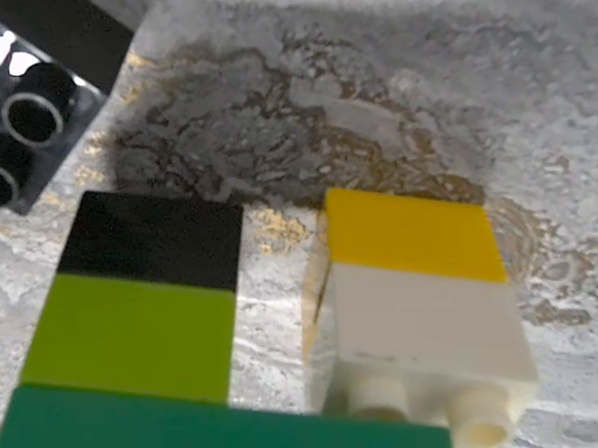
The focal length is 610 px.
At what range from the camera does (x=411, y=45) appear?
0.344 ft

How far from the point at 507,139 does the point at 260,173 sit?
4.7cm

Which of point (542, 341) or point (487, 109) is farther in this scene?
point (542, 341)

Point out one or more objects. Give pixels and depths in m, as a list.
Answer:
- white-and-yellow leg (414, 299): 0.107 m
- black-and-lime leg (139, 328): 0.092 m

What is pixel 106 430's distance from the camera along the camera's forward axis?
0.262ft

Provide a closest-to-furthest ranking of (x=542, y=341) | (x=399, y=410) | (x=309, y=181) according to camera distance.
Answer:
(x=399, y=410), (x=309, y=181), (x=542, y=341)

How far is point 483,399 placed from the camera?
0.327 feet

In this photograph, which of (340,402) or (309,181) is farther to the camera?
(309,181)

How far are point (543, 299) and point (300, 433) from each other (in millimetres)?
85

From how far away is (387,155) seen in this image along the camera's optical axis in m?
0.120

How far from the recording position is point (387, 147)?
4.67 inches

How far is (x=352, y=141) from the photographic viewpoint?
117 millimetres

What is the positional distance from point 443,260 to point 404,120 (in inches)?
0.97

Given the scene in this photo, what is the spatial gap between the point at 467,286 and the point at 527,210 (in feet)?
0.091

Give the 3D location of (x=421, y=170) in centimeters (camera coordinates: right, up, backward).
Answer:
(2.3, 1.0, -12.3)

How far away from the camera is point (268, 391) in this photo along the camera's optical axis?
172 millimetres

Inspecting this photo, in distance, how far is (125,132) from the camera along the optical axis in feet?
0.378

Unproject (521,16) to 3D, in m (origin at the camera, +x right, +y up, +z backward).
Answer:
(0.035, 0.032, -0.102)
